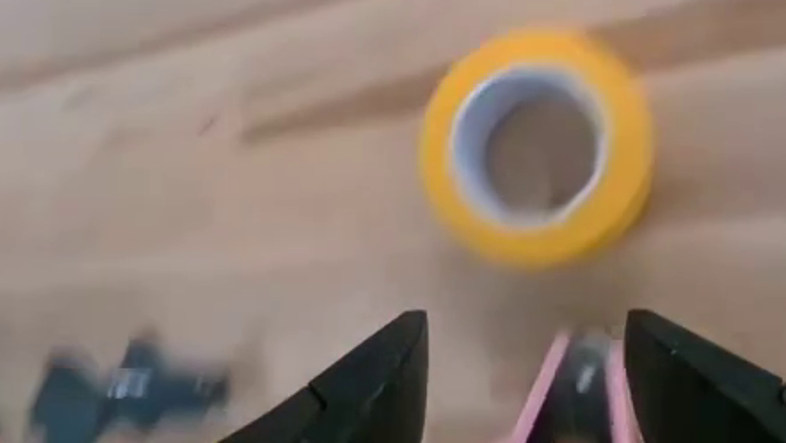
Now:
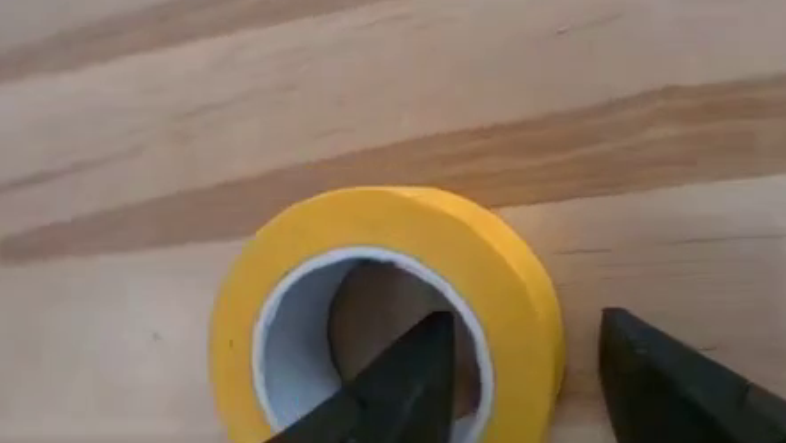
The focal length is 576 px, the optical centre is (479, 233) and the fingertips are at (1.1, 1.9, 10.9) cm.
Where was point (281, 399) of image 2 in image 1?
[466, 180]
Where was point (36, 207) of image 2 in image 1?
[279, 101]
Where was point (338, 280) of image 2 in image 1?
[501, 113]
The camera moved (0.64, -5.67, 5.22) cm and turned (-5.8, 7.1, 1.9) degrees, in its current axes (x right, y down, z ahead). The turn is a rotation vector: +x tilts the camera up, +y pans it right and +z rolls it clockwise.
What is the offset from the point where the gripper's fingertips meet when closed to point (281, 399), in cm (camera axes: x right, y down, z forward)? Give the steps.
Same point in image 1: (466, 180)
Lens distortion: small
Corrected for the turn = (466, 180) rotated by (5.8, -7.1, -1.9) degrees = (390, 121)
Disparity in y = 121 - 399 = -278 px
Pixels from centre = 121 - 233 = -112 px
Depth = (focal length × move down - pixels from centre × move ahead) / disparity = (576 × (-5.67) - (-112) × 5.22) / (-278) = (-3265.92 - (-584.64)) / (-278) = -2681.28 / (-278) = 9.6 cm
Right of the camera = (x - centre x) × depth / focal length = (281 - 479) × 9.6 / 576 = -3.3 cm
Down from the camera = (y - centre y) × depth / focal length = (399 - 233) × 9.6 / 576 = 2.8 cm
From the fingertips = (right, down, depth) - fingertips = (-3.3, 2.8, 9.6) - (1.1, 1.9, 10.9) = (-4.4, 0.9, -1.3) cm
Between the fingers? maybe
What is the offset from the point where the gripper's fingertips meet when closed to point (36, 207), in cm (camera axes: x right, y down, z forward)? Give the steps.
Same point in image 1: (279, 101)
Lens distortion: small
Corrected for the turn = (279, 101) rotated by (5.8, -7.1, -1.9) degrees = (182, 37)
Disparity in y = 37 - 207 = -170 px
Pixels from centre = 37 - 233 = -196 px
Depth = (focal length × move down - pixels from centre × move ahead) / disparity = (576 × (-5.67) - (-196) × 5.22) / (-170) = (-3265.92 - (-1023.12)) / (-170) = -2242.8 / (-170) = 13.2 cm
Right of the camera = (x - centre x) × depth / focal length = (36 - 479) × 13.2 / 576 = -10.2 cm
Down from the camera = (y - centre y) × depth / focal length = (207 - 233) × 13.2 / 576 = -0.6 cm
From the fingertips = (right, down, depth) - fingertips = (-10.2, -0.6, 13.2) - (1.1, 1.9, 10.9) = (-11.3, -2.5, 2.3) cm
Between the fingers? no
